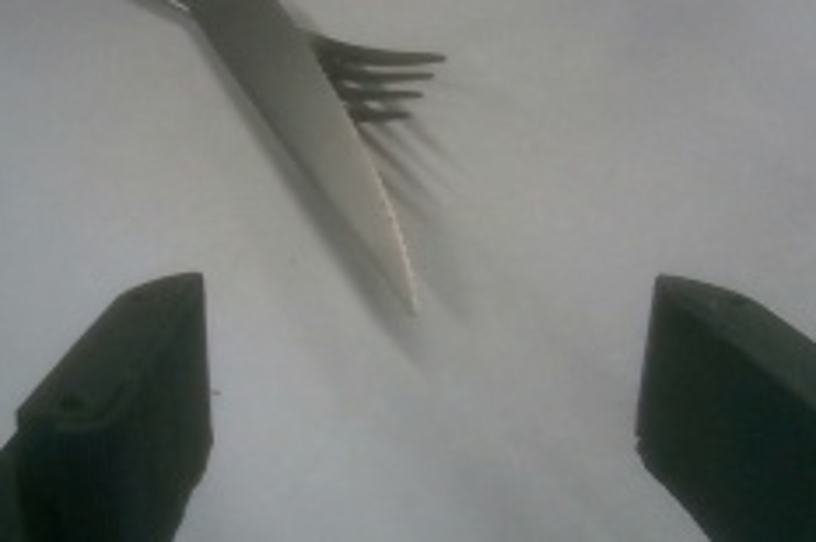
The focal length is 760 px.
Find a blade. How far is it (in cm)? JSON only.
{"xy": [260, 47], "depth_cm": 19.6}
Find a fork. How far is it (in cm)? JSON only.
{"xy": [365, 71], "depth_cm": 20.3}
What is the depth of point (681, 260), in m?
0.177
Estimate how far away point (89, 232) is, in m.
0.201
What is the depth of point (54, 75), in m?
0.217
